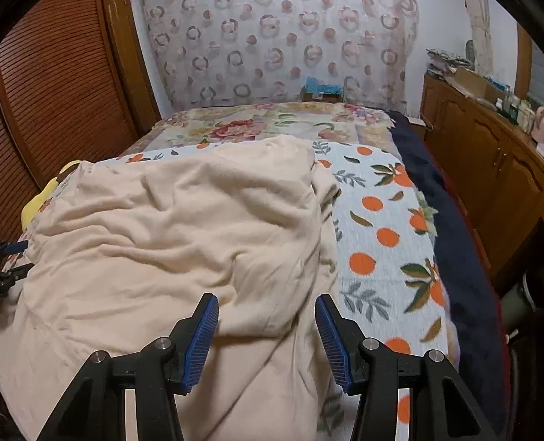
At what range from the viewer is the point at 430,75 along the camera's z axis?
1.249m

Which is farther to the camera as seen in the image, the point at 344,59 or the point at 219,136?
the point at 344,59

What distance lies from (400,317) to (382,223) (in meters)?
0.119

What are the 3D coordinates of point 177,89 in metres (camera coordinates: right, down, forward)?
(-0.897, -1.290, 1.838)

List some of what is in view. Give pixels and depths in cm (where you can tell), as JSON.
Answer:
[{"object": "dark blue blanket", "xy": [467, 267]}, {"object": "louvred wooden door", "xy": [62, 80]}, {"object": "floral blanket", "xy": [253, 125], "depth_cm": 111.5}]

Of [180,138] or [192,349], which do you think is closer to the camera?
[192,349]

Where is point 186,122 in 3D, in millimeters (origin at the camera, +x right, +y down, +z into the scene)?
(-509, -605, 1241)

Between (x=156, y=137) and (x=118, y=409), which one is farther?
(x=156, y=137)

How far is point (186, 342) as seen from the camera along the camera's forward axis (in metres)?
0.076

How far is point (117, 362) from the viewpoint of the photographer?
0.196 ft

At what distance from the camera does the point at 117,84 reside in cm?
92.9

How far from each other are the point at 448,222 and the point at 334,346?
28.34 inches

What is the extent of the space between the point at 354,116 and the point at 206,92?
4.687ft

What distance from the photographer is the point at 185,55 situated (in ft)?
5.184

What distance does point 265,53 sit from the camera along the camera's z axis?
5.064 feet

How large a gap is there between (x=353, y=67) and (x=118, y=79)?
1677 millimetres

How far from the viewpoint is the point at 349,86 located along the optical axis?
160.9 cm

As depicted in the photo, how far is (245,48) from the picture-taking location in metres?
1.524
